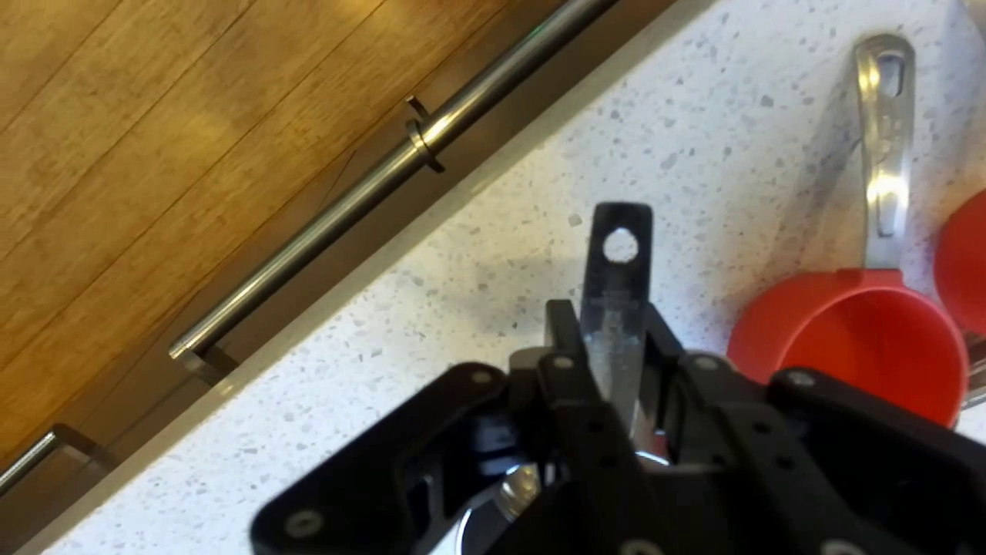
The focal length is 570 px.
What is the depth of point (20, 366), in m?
1.283
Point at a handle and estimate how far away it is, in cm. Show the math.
Location: (884, 52)
Edges: (884, 34), (893, 268)
Apparent span = √((893 - 884)² + (268 - 34)²) = 234 px
Actual span ≈ 7.7 cm
Depth = focal length × actual span / apparent span = 570 × 7.7 / 234 = 18.8 cm
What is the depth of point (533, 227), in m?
0.203
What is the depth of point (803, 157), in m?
0.202
